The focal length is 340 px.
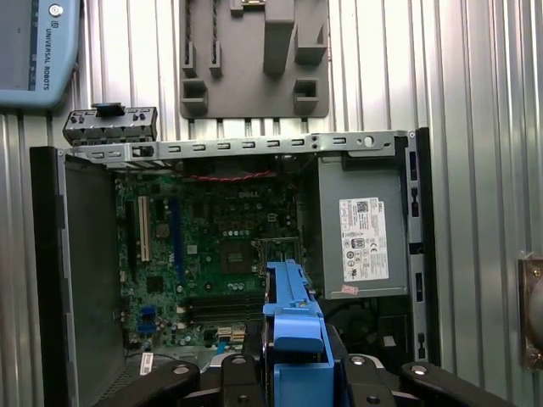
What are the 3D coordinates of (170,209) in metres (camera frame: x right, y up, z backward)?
(-0.136, -0.001, -0.449)

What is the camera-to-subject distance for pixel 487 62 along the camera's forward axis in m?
0.485

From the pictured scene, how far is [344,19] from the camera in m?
0.479

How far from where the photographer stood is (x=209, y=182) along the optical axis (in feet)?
1.483

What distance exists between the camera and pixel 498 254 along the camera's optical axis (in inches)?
19.02

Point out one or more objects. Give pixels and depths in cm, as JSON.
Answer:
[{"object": "motherboard", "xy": [213, 246], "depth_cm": 45.2}, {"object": "power supply", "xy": [361, 238], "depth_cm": 31.6}, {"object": "blue carrier", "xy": [293, 335], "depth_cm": 11.7}]

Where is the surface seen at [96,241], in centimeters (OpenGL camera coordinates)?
(-19.9, -3.8, -37.8)

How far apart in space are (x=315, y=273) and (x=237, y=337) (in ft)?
0.522

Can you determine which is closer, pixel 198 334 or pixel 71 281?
pixel 71 281

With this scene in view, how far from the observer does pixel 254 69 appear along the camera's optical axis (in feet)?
1.530

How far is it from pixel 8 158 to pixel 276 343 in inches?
20.51

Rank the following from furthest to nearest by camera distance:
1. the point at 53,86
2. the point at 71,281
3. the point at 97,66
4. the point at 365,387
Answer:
the point at 97,66, the point at 53,86, the point at 71,281, the point at 365,387

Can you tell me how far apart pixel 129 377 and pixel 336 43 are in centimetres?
52.5

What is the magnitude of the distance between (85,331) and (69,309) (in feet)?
0.142

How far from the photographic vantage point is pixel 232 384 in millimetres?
96

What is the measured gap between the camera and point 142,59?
47.1cm

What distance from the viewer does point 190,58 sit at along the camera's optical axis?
441mm

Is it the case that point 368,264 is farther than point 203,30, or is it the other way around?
point 203,30
